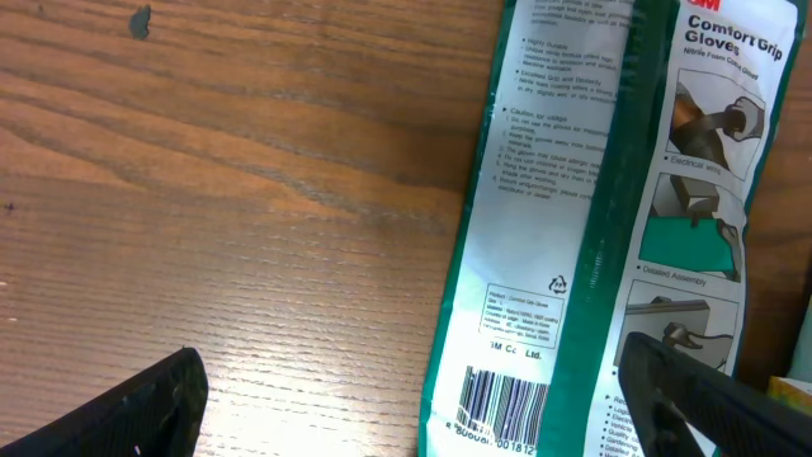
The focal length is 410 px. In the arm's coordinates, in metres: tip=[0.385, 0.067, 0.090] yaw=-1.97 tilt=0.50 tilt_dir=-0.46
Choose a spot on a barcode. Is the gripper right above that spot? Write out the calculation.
Barcode: pixel (503, 400)
Where the gripper would land: (396, 315)
Gap right in the picture ≈ 0.046 m
Gap up in the picture ≈ -0.035 m
Picture right, in the arm's axes = (cos(yaw), sin(yaw)) = (cos(-1.97), sin(-1.97)) = (-0.389, -0.921)
Picture up, in the arm's axes = (-sin(yaw), cos(yaw)) = (0.921, -0.389)
Move = gap right × picture right + gap up × picture up = 0.046 × (-0.389, -0.921) + (-0.035) × (0.921, -0.389) = (-0.050, -0.029) m
Target = tip + move = (0.385, 0.067) + (-0.050, -0.029) = (0.335, 0.038) m
Length of the move = √((-0.050)² + (-0.029)²) = 0.058 m
Lined up (within 0.02 m)? 0.058 ≥ 0.02, so no
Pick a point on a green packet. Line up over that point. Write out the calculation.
Green packet: pixel (596, 259)
Where the gripper would land: (396, 315)
Gap right in the picture ≈ 0.086 m
Gap up in the picture ≈ 0.027 m
Picture right, in the arm's axes = (cos(yaw), sin(yaw)) = (cos(-1.97), sin(-1.97)) = (-0.389, -0.921)
Picture up, in the arm's axes = (-sin(yaw), cos(yaw)) = (0.921, -0.389)
Move = gap right × picture right + gap up × picture up = 0.086 × (-0.389, -0.921) + 0.027 × (0.921, -0.389) = (-0.009, -0.090) m
Target = tip + move = (0.385, 0.067) + (-0.009, -0.090) = (0.376, -0.023) m
Length of the move = √((-0.009)² + (-0.090)²) = 0.090 m
Lined up before the move (within 0.02 m)? 0.090 ≥ 0.02, so no
